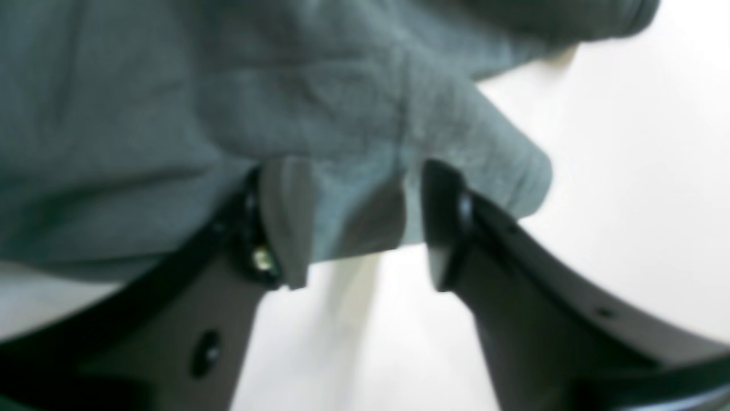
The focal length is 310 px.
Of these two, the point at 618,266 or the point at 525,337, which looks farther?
the point at 618,266

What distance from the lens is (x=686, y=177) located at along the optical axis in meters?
0.187

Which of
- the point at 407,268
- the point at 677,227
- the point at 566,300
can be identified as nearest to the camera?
the point at 566,300

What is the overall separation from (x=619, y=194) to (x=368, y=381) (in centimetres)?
16.8

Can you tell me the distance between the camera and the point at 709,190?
0.199m

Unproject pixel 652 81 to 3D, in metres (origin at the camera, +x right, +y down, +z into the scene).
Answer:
(0.145, -0.063, 0.156)

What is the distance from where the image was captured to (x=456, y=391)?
0.577 ft

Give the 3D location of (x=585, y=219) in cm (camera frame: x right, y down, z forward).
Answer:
(11.9, 0.7, 16.9)

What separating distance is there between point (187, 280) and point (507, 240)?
6.9 centimetres

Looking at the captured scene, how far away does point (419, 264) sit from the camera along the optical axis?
143 millimetres

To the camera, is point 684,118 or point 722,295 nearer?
point 684,118

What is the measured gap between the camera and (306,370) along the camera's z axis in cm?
14.1

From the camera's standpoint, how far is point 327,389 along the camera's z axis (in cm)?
14.7

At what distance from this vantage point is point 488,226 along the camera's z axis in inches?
3.03

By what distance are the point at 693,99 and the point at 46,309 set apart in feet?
1.019

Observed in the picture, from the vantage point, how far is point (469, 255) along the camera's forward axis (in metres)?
0.082

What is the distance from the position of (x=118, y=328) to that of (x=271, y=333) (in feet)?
0.288
